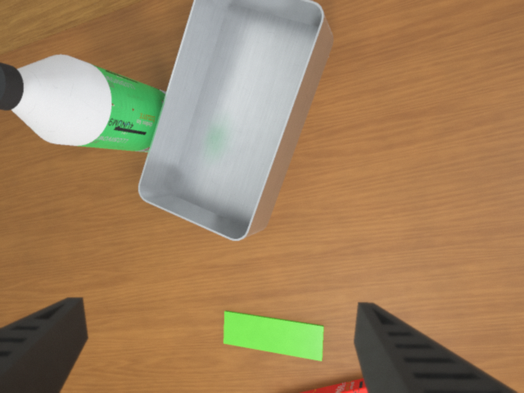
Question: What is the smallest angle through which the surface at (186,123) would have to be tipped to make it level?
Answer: 89°.

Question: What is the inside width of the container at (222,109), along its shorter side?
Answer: 11.3 cm.

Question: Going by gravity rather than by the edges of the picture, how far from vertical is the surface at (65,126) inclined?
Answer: 29°.

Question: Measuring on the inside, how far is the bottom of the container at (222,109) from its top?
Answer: 5.6 cm.

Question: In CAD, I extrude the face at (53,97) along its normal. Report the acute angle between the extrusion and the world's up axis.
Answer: 61°.

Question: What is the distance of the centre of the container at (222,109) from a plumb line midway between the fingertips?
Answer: 13.3 cm.

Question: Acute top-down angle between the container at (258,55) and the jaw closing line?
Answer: 71°.

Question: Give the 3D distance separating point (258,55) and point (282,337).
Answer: 27.9 cm.

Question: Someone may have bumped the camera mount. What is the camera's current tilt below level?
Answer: 72°.

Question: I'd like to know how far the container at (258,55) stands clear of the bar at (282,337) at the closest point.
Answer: 8.5 cm.

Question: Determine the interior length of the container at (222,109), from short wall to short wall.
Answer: 20.3 cm.

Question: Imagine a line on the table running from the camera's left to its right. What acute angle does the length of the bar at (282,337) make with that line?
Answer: 2°.

